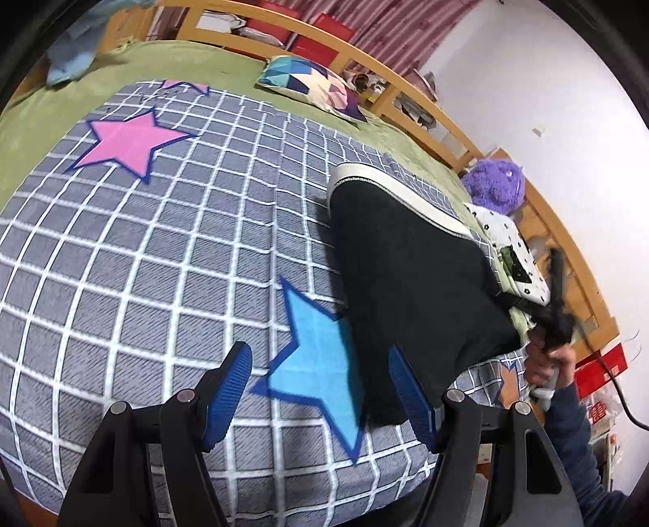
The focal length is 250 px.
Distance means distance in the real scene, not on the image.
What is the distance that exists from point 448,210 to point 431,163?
49.6 cm

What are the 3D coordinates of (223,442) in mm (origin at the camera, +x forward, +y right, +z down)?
(132, -64, 106)

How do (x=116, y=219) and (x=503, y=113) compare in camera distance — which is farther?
(x=503, y=113)

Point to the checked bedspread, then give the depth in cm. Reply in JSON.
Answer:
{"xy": [162, 243], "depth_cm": 18.4}

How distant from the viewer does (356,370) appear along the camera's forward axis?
0.718 feet

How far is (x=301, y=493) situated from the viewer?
0.13 m

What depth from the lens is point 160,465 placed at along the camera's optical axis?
0.330 ft

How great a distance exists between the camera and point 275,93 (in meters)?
0.55

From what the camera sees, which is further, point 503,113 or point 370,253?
point 503,113

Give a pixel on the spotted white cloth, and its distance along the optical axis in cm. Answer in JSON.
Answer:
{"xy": [511, 243], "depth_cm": 92.8}

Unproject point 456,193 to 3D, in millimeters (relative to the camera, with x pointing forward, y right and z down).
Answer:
(1033, 661, -427)

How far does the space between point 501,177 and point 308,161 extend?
1.25m

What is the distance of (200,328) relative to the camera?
0.17m

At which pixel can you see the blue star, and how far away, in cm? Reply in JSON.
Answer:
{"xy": [316, 357], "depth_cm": 20.5}

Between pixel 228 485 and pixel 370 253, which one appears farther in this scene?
pixel 370 253

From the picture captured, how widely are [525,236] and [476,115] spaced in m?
1.07

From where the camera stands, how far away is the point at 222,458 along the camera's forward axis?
125 millimetres

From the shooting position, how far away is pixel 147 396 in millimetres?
122

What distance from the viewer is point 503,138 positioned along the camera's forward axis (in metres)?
1.12

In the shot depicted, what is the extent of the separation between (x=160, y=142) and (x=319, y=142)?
0.31 meters
